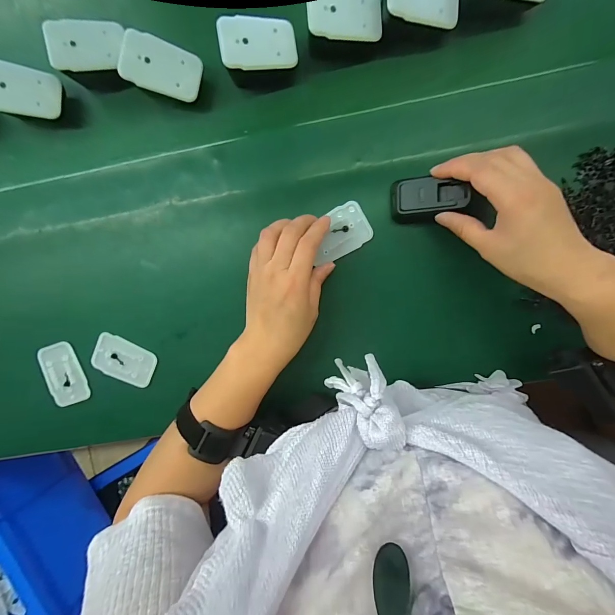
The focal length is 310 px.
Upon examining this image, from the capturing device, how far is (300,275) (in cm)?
27.4

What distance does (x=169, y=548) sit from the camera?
9.04 inches

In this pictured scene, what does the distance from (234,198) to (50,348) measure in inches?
10.38

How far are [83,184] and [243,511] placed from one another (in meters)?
0.351

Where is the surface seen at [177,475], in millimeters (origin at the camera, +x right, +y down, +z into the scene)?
(-114, 147, 277)

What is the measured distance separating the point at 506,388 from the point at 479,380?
0.080 feet

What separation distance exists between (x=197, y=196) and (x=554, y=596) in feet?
1.226

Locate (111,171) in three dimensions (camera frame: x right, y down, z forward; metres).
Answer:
(-0.199, -0.138, 0.319)

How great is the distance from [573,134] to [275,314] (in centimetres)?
33.2

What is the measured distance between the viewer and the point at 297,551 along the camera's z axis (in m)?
0.152

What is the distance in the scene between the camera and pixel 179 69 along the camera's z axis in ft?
0.954

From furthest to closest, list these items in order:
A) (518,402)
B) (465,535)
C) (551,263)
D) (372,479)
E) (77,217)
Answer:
(77,217) > (518,402) > (551,263) > (372,479) > (465,535)

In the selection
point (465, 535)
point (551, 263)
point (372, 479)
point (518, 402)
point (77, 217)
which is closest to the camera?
point (465, 535)

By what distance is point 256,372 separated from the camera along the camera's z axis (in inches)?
10.74

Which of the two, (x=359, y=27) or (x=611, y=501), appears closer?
(x=611, y=501)

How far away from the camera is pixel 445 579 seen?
13.9cm

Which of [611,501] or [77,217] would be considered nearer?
[611,501]

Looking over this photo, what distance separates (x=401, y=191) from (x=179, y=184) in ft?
0.725

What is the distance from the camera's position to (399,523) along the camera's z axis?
6.18 inches

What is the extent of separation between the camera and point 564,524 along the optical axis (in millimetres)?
144

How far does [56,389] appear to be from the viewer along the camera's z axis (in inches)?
13.89

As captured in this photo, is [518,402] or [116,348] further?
[116,348]

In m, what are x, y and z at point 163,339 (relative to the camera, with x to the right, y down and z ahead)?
(-0.158, 0.035, 0.345)
